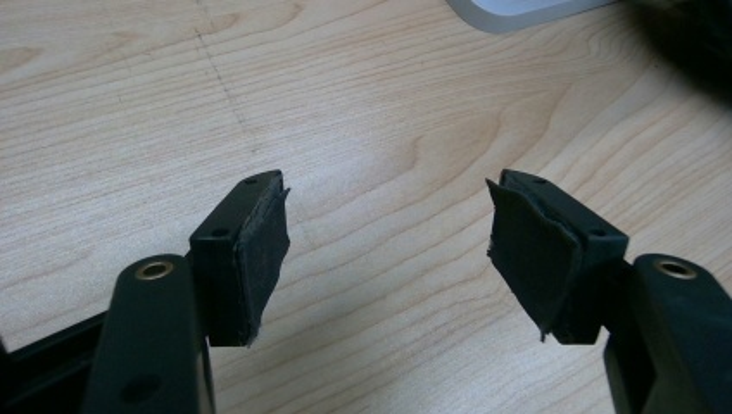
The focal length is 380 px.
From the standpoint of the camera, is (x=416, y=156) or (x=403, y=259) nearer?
(x=403, y=259)

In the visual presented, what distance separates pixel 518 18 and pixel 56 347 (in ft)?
0.820

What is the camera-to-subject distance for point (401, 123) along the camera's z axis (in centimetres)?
17.3

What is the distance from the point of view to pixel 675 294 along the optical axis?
6.2 cm

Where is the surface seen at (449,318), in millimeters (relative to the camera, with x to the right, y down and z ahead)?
(31, 41, 137)

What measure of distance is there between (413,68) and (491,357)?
0.139m

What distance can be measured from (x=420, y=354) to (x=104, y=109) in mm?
152

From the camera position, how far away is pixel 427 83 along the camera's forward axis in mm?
188

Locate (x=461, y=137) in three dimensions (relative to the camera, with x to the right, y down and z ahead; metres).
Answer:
(0.046, -0.033, 0.177)

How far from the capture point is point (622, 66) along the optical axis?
0.230 meters

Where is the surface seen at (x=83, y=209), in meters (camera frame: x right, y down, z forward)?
(-0.096, 0.001, 0.127)

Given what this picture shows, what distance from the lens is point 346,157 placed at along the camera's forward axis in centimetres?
15.8

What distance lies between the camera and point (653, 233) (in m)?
0.175

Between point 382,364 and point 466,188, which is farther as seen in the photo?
point 466,188

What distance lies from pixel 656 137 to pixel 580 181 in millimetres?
69

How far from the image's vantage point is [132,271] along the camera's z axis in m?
0.071

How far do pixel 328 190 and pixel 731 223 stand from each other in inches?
8.07

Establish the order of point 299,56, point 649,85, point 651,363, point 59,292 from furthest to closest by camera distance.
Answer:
point 649,85, point 299,56, point 59,292, point 651,363

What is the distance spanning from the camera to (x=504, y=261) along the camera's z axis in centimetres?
9.9

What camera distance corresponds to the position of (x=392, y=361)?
12.6 cm

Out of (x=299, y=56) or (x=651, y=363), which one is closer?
(x=651, y=363)

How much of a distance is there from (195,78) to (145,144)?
3.8cm

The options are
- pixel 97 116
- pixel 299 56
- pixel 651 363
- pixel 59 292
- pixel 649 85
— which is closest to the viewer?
pixel 651 363
